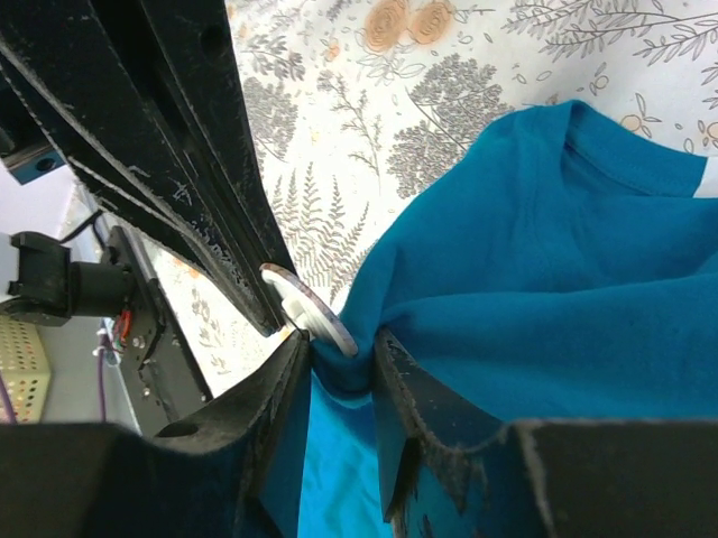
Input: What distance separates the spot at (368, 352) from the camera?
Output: The spot at (368, 352) has a depth from the camera of 132 millimetres.
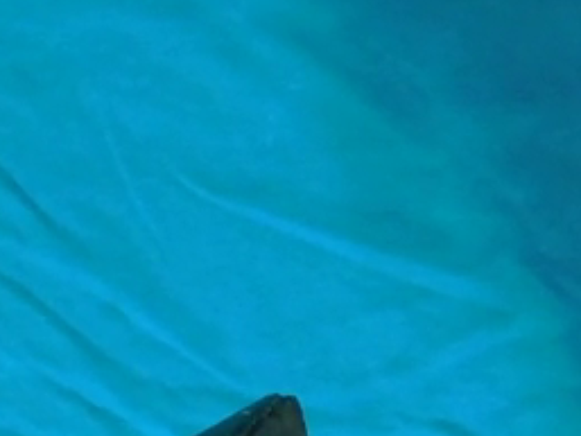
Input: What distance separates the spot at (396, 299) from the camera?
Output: The spot at (396, 299) has a depth from the camera of 274 millimetres.
